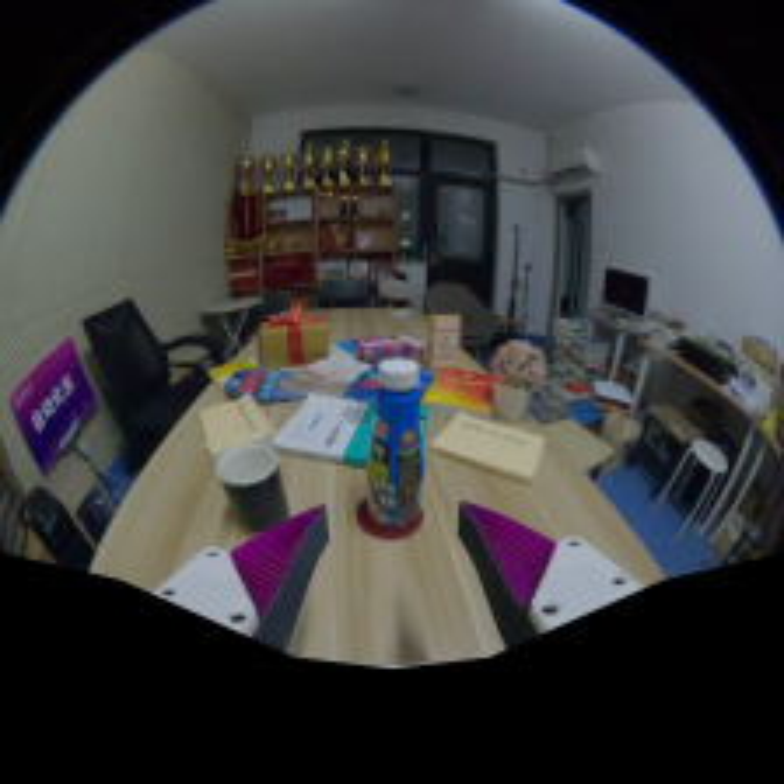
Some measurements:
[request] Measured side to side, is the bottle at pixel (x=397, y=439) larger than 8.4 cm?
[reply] No
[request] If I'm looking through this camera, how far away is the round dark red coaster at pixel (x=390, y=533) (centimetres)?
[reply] 35.7 cm
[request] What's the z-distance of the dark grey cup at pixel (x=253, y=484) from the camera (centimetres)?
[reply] 31.3 cm
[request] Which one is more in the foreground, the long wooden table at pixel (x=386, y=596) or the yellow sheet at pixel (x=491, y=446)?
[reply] The long wooden table
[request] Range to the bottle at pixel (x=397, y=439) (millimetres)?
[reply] 306 mm
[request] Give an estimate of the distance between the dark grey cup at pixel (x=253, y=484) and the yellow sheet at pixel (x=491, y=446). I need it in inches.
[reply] 15.2 in
